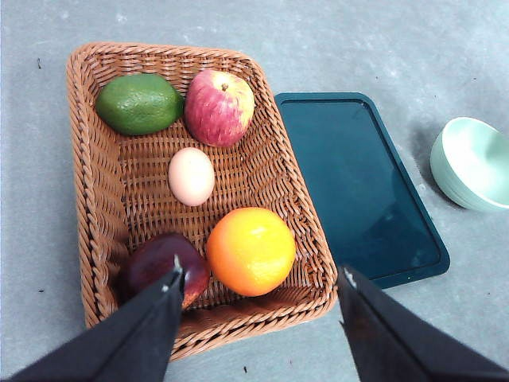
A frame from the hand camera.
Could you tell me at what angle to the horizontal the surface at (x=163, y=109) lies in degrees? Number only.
56
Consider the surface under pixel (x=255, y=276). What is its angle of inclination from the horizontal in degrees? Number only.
41
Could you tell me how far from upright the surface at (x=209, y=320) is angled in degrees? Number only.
23
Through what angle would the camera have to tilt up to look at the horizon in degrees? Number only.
57
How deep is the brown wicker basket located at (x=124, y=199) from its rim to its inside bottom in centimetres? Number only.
5.5
